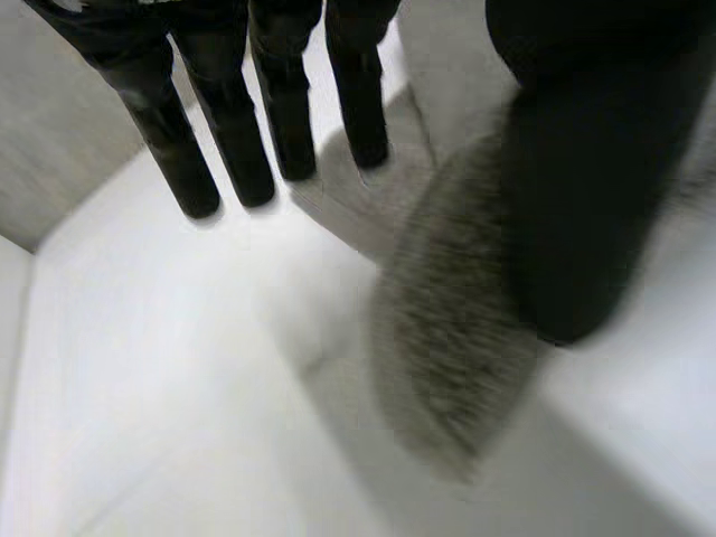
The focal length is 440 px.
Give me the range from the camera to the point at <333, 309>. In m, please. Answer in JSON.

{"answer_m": 0.259}

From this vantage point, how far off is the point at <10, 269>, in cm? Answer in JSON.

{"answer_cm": 57.0}

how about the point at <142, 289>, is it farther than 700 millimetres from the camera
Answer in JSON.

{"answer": false}

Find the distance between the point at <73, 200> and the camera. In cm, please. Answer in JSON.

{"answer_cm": 65.2}

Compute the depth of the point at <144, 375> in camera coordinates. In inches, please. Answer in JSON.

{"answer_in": 12.2}

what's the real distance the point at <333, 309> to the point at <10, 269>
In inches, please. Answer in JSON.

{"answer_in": 21.3}

